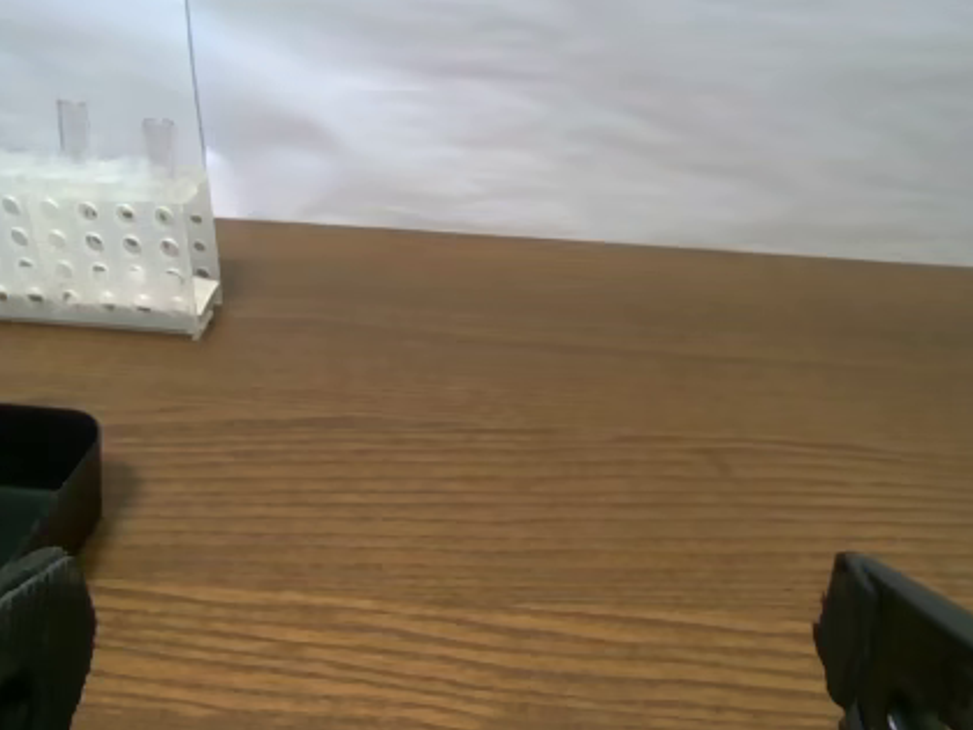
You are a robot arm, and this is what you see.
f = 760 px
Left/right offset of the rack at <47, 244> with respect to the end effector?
About 26.0 cm to the left, I think.
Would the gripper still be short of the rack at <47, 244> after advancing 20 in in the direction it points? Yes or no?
No.
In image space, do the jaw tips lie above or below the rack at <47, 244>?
The jaw tips appear below the rack at <47, 244> in the picture.
